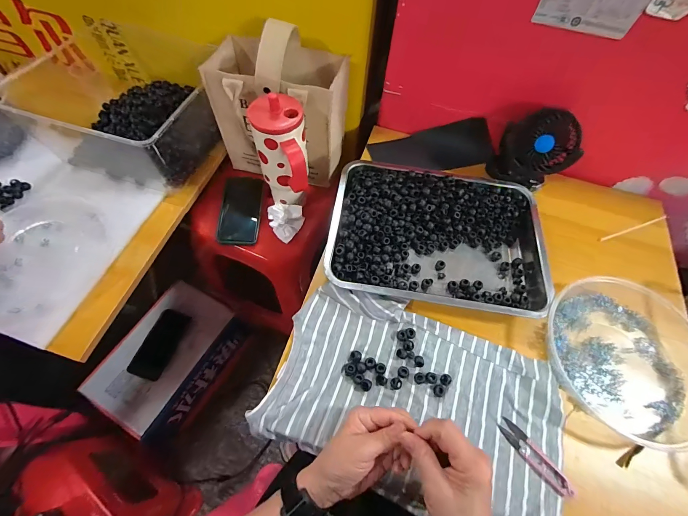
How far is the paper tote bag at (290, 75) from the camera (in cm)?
59.8
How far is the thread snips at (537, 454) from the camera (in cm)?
39.2
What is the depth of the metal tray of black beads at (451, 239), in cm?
52.0
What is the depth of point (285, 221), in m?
0.61
